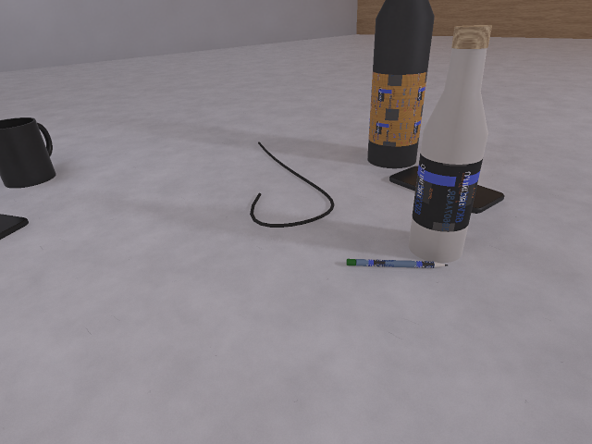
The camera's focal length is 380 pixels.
**Question:** The surface at [91, 145] and the pen at [394, 263]: distance? I need it in cm. Answer in a sentence.
**Answer:** The pen at [394, 263] lies at a distance from the surface at [91, 145] of about 74.9 centimetres.

**Question:** At what distance from the camera does the surface at [575, 438] appear? I need it in cm. Answer in a sentence.
**Answer:** The estimated depth of the surface at [575, 438] from the camera is 24.4 centimetres.

**Question:** the depth at the bottle at [451, 153]? I need it in cm. Answer in a sentence.
**Answer:** The camera is separated from the bottle at [451, 153] by 35.5 centimetres.

**Question:** Please give distance of the bottle at [451, 153] from the mug at [24, 153]. I need it in cm. Answer in a sentence.
**Answer:** The distance separating the bottle at [451, 153] and the mug at [24, 153] is roughly 66.1 centimetres.

**Question:** closest to cam between the mug at [24, 153] and the pen at [394, 263]? Answer in a sentence.
**Answer:** Between the mug at [24, 153] and the pen at [394, 263], the lens is nearest to the pen.

**Question:** Does the surface at [2, 158] or the surface at [34, 274] sit farther from the camera? Answer in a sentence.
**Answer:** Of the pair the surface at [2, 158] and the surface at [34, 274], the one farther out is the surface at [2, 158].

